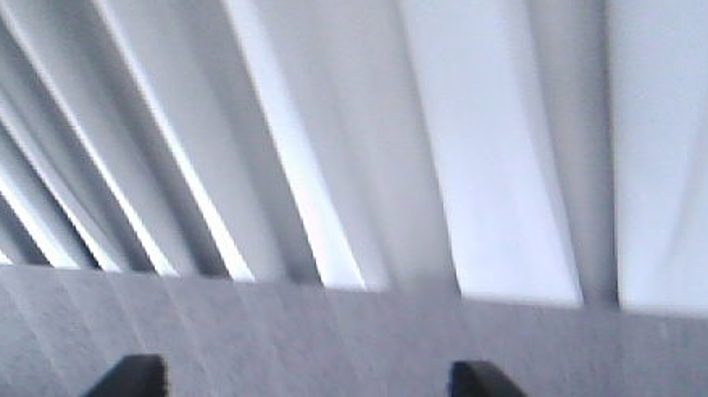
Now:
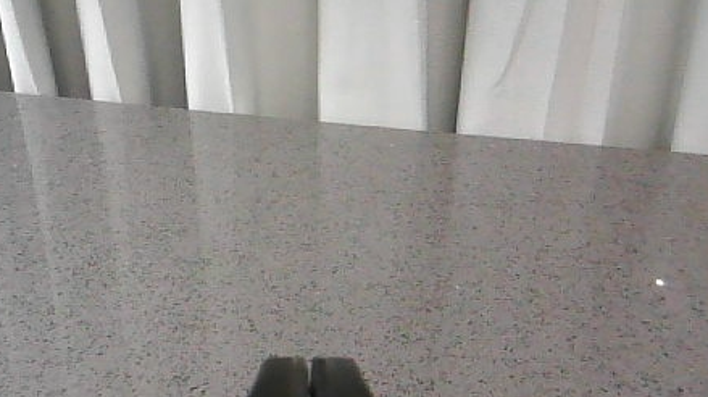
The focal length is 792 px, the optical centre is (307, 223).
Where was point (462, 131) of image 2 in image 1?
[625, 306]
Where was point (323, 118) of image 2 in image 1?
[466, 294]
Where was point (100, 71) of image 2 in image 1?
[231, 256]
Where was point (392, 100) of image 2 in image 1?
[539, 280]
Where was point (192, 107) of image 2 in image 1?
[327, 285]
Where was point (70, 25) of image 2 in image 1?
[195, 218]
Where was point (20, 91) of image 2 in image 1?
[162, 273]
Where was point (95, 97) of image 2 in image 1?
[232, 275]
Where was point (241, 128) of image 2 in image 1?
[378, 318]
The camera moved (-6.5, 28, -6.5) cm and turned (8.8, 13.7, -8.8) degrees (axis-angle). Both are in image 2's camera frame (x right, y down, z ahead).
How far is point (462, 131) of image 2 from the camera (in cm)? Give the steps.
Same point in image 1: (625, 306)
Lens distortion: small
Corrected for the turn = (625, 306) rotated by (-8.8, -13.7, 8.8) degrees = (403, 456)
Disparity in y = 456 - 131 = 325 px
Pixels from centre = 456 - 223 = 233 px
Depth = (focal length × move down - pixels from centre × move ahead) / disparity = (792 × 28 - 233 × (-6.5)) / 325 = (22176 - (-1514.5)) / 325 = 23690.5 / 325 = 72.9 cm
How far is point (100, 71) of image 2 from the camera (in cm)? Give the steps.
Same point in image 1: (231, 256)
Lens distortion: small
Corrected for the turn = (231, 256) rotated by (-8.8, -13.7, 8.8) degrees = (14, 357)
Disparity in y = 357 - 71 = 286 px
Pixels from centre = 357 - 223 = 134 px
Depth = (focal length × move down - pixels from centre × move ahead) / disparity = (792 × 28 - 134 × (-6.5)) / 286 = (22176 - (-871)) / 286 = 23047 / 286 = 80.6 cm
